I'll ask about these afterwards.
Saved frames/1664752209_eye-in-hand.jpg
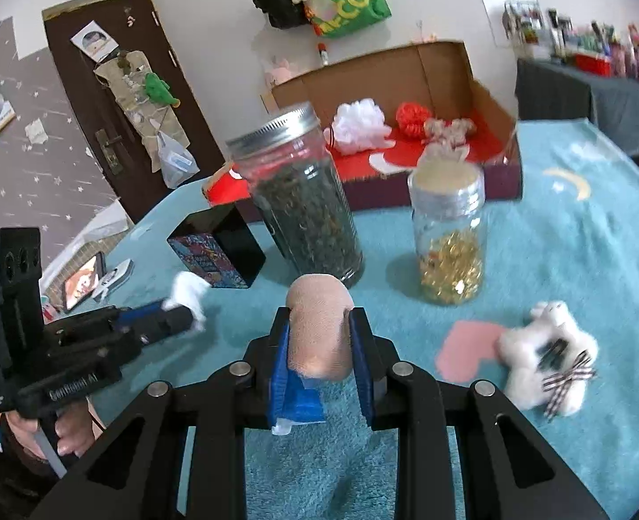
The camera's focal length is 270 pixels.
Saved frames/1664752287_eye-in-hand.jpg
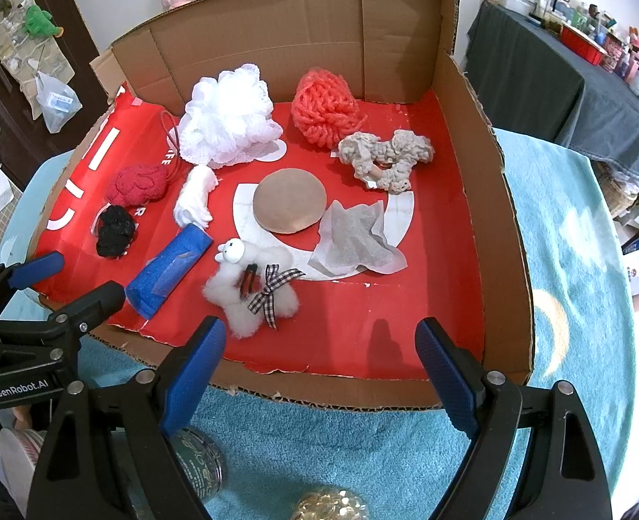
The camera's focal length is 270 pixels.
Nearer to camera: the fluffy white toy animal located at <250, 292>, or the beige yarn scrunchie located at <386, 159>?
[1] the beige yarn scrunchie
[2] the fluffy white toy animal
[2]
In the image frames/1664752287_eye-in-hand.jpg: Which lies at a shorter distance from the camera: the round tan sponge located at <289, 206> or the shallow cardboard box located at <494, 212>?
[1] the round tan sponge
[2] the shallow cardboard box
[2]
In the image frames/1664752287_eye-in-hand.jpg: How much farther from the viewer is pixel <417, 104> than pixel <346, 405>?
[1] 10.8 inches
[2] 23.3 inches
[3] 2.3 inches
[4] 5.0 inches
[4]
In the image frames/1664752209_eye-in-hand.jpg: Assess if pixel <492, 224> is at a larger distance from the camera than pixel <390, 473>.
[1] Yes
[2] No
[1]
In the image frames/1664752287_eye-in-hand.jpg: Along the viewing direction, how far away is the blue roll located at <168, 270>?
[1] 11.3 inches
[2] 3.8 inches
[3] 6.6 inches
[3]
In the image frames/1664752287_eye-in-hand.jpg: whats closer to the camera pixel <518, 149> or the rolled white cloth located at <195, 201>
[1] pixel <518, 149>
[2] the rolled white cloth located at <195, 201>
[2]
